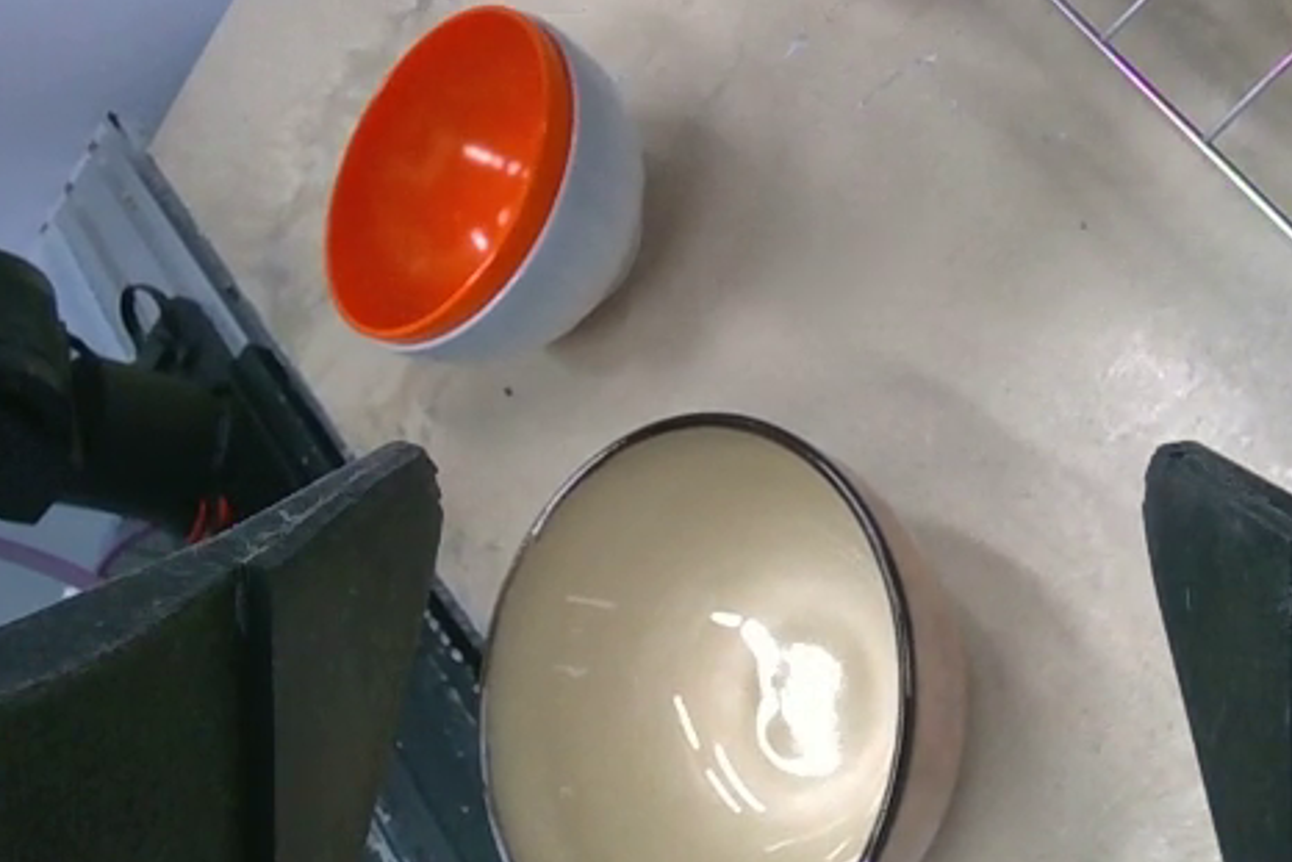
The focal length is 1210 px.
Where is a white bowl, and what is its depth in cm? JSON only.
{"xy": [580, 253], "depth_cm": 36.3}
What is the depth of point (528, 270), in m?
0.351
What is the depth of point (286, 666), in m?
0.105
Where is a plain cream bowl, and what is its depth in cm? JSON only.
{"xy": [727, 674], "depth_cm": 34.3}
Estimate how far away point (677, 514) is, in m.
0.319
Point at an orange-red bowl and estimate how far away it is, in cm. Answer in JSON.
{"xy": [458, 142], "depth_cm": 41.3}
